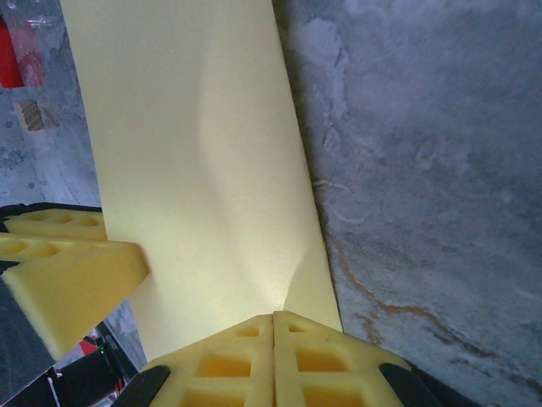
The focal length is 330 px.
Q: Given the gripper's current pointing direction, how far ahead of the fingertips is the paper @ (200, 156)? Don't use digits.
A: twenty-one millimetres
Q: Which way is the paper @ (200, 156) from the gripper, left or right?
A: left
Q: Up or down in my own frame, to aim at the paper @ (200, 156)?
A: up
